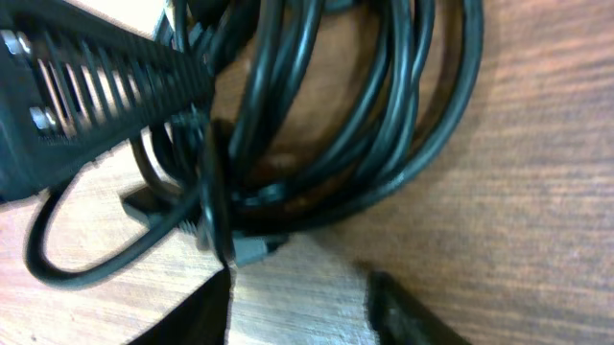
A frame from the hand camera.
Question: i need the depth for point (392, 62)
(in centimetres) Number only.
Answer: 9.2

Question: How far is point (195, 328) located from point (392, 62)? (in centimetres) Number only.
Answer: 8.5

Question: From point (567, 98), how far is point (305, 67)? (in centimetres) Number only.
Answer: 7.2

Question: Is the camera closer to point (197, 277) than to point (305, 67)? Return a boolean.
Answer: false

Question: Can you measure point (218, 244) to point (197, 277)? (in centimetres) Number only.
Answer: 7.4

